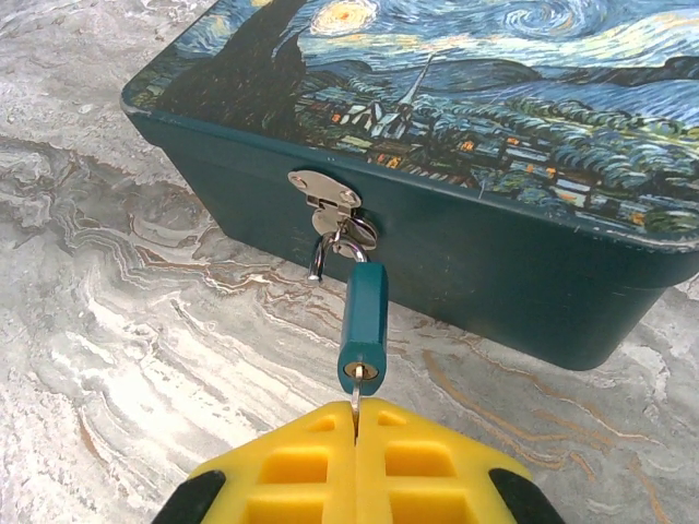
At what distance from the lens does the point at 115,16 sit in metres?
0.364

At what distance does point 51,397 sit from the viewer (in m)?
0.171

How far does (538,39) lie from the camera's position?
4.48 inches

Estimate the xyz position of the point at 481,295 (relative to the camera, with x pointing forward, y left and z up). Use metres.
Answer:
(0.125, -0.038, -0.010)

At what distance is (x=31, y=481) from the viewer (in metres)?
0.154

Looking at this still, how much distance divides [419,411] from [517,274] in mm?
60

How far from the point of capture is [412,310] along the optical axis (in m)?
0.161

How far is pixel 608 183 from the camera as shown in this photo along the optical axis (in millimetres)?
85

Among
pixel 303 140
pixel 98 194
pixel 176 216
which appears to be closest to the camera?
pixel 303 140

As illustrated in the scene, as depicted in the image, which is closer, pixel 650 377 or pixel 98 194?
pixel 650 377

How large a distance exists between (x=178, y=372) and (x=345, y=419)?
4.29 inches

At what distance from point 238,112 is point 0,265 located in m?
0.184

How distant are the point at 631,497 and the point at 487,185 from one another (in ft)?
0.324

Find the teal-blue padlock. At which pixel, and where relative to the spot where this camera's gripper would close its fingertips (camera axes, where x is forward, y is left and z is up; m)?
[363, 317], offset (0.002, -0.002, 0.023)

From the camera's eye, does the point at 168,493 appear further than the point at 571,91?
Yes

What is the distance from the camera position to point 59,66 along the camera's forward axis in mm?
334

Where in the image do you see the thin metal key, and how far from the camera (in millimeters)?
[356,391], 93 millimeters

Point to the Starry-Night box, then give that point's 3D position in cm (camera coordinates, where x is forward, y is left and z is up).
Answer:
(459,240), at (10.7, -2.7, 0.5)

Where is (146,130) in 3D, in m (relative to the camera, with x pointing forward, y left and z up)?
(0.139, 0.067, 0.043)

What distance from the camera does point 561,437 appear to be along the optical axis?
0.128m
